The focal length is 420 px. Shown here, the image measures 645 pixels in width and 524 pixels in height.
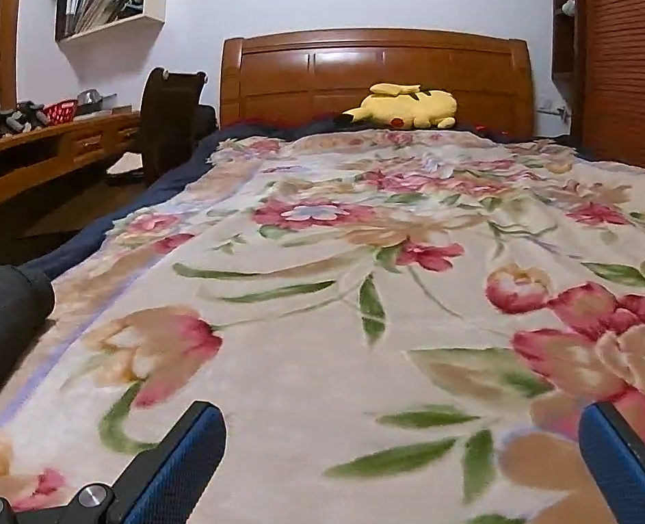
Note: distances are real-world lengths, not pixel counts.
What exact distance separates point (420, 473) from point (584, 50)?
73.39 inches

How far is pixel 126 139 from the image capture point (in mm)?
1722

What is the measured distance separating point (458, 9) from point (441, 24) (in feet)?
0.381

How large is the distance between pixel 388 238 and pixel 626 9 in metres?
1.429

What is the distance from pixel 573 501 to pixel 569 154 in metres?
1.416

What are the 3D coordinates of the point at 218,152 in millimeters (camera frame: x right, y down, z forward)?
(-378, -386, 1454)

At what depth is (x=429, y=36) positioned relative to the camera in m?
1.699

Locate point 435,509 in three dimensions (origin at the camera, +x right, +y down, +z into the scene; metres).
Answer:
(0.056, 0.133, 0.195)

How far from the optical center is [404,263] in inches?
20.14

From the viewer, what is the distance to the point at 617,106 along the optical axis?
123.1 cm

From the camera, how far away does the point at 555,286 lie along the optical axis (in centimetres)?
43.2

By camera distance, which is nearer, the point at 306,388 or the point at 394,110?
the point at 306,388

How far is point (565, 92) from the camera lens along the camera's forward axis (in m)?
1.691

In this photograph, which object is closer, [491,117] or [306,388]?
[306,388]

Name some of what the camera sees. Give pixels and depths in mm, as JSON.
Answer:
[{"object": "yellow plush toy", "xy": [404, 107], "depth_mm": 1616}, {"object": "bed", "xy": [343, 377], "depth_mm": 313}, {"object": "floral blanket", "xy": [343, 309], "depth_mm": 414}]

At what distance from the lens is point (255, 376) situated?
1.042ft

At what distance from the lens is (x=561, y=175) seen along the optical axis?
0.970 metres

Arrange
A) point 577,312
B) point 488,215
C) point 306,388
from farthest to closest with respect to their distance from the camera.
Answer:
point 488,215 → point 577,312 → point 306,388
